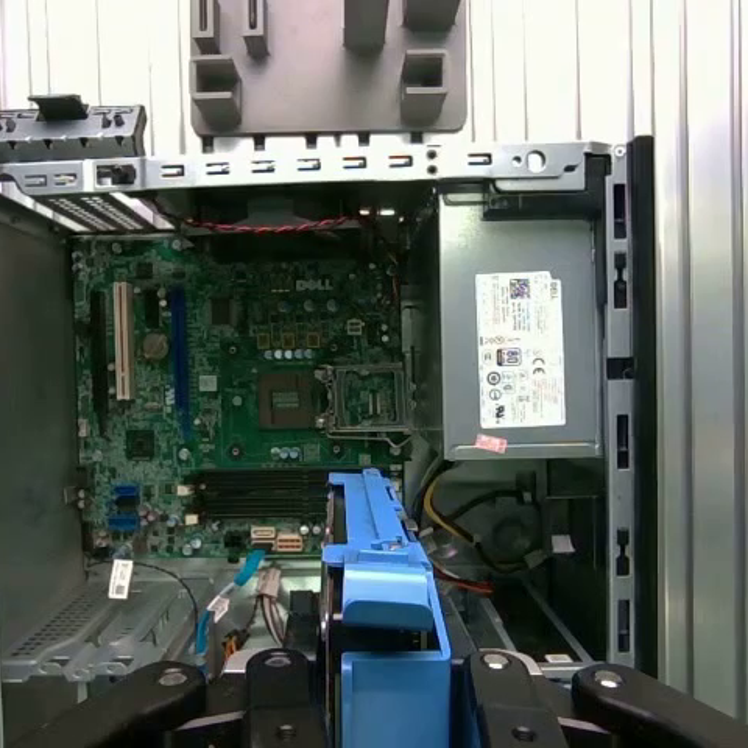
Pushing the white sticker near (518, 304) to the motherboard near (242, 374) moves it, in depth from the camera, farther
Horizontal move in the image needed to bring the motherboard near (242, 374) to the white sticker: right.
